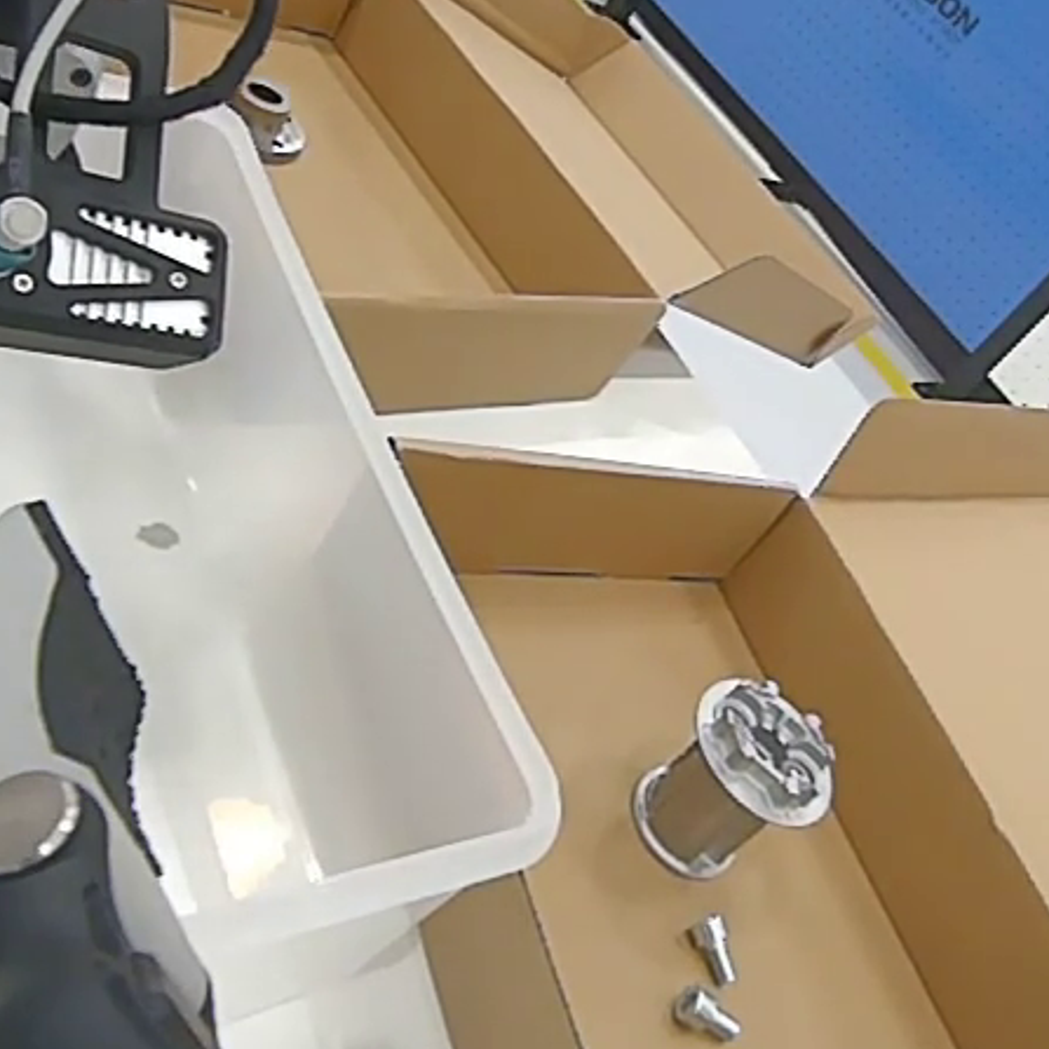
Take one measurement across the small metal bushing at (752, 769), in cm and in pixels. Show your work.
Physical size ≈ 6.8 cm
Edge pixels: (675, 874), (797, 710)
Size in pixels = √((797 − 675)² + (874 − 710)²) = 204 px
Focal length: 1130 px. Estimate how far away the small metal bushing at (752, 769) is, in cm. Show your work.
Distance = focal length × physical size ÷ size in pixels = 1130 × 6.8 ÷ 204 = 37.7 cm
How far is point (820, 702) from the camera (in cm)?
46.9
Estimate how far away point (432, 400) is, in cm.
51.3
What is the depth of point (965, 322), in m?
2.614
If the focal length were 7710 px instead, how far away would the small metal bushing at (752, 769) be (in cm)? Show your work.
Distance = focal length × physical size ÷ size in pixels = 7710 × 6.8 ÷ 204 = 257.0 cm
